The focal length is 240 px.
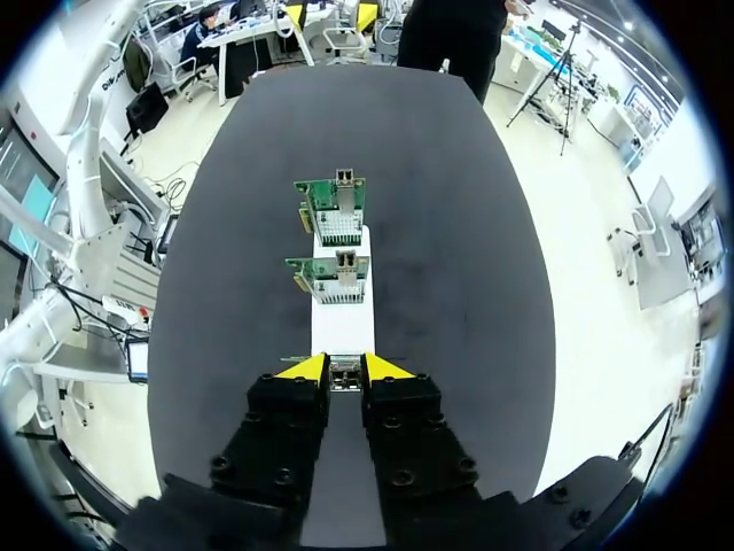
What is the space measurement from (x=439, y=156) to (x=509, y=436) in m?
0.498

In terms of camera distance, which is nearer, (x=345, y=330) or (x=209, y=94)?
(x=345, y=330)

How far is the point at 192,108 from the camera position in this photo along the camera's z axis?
1.775 meters

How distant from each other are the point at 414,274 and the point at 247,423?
29.5cm

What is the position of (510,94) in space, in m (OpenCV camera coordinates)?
(1.898, -2.080, 1.872)

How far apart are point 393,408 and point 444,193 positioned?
37.6cm

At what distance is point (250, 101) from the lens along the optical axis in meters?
0.501

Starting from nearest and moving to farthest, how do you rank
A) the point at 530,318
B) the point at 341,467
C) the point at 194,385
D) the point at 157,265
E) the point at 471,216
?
the point at 341,467
the point at 194,385
the point at 530,318
the point at 471,216
the point at 157,265

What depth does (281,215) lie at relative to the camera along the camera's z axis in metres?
0.369

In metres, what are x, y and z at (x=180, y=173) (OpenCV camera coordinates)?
(-1.329, -0.727, 1.424)

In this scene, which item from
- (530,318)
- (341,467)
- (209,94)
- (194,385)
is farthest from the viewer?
(209,94)

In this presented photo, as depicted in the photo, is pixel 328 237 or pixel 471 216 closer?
pixel 328 237

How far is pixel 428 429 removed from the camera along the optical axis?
6.4cm

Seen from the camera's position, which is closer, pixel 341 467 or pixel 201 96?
pixel 341 467

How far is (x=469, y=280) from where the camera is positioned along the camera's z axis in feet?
1.061

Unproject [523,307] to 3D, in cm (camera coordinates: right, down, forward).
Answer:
(26.5, 6.1, 30.5)

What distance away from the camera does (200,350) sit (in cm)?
29.4

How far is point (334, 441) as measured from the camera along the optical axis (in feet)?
0.835

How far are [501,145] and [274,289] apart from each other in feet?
1.816

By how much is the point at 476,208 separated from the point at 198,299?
476mm

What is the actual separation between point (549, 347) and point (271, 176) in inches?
22.14

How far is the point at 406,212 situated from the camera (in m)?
0.364

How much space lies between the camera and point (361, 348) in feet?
0.967
